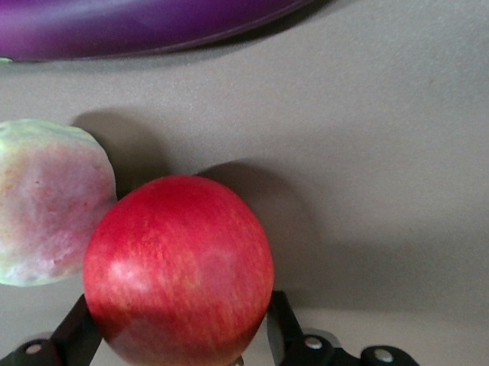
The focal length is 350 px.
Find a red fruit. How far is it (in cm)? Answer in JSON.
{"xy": [178, 265], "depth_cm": 10.8}
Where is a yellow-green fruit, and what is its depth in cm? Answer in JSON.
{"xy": [22, 195], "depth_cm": 12.4}
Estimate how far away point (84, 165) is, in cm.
14.1
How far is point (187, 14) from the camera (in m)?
0.124
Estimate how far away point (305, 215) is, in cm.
15.5
